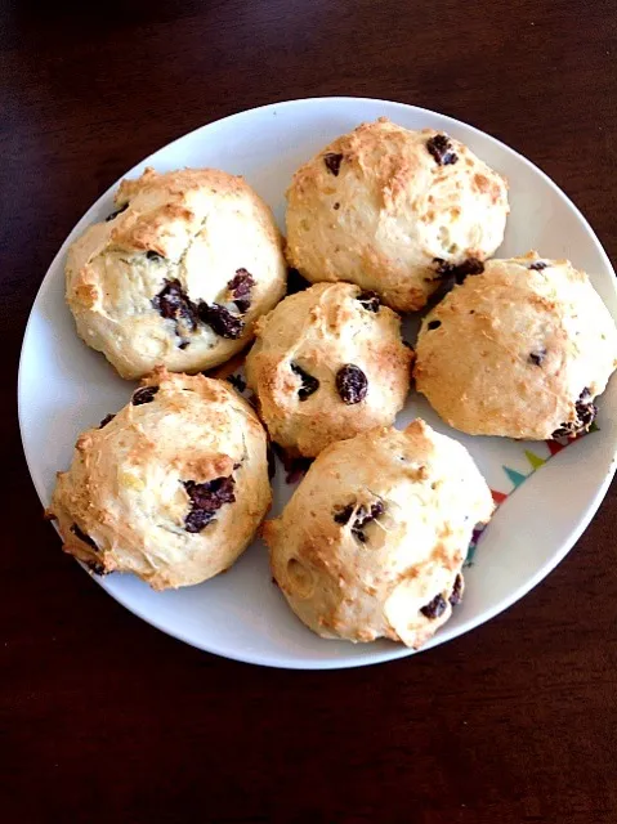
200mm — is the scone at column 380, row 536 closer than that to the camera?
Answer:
no
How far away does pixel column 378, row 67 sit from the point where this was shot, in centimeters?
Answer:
about 50.0cm
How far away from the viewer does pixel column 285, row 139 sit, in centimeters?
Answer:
about 46.0cm
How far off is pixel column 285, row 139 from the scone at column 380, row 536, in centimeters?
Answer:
about 16.2cm
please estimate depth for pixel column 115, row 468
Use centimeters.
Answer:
about 40.2cm
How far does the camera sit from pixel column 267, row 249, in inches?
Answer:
about 17.0in
